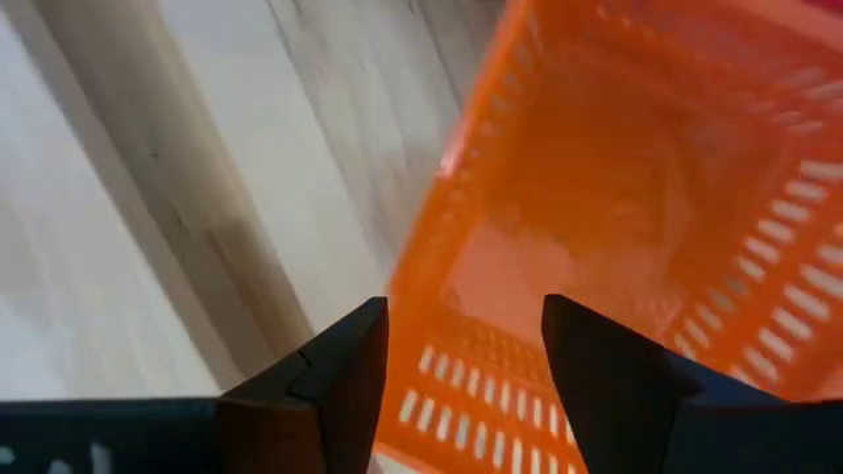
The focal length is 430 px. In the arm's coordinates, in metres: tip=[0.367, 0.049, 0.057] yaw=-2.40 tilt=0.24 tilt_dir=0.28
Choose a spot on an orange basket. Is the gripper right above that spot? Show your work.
Orange basket: at (636, 195)
Spot straight below the gripper: (485, 254)
Error right in the image ≈ 0.052 m
Error up in the image ≈ 0.024 m
Image right, in the arm's axes = (cos(yaw), sin(yaw)) = (cos(-2.40), sin(-2.40)) = (-0.737, -0.675)
Image up, in the arm's axes = (-sin(yaw), cos(yaw)) = (0.675, -0.737)
Move = error right × image right + error up × image up = 0.052 × (-0.737, -0.675) + 0.024 × (0.675, -0.737) = (-0.022, -0.053) m
Goal = tip + move = (0.367, 0.049) + (-0.022, -0.053) = (0.345, -0.004) m
Distance to move = √((-0.022)² + (-0.053)²) = 0.057 m
Lined up (within 0.02 m)? 0.057 ≥ 0.02, so no
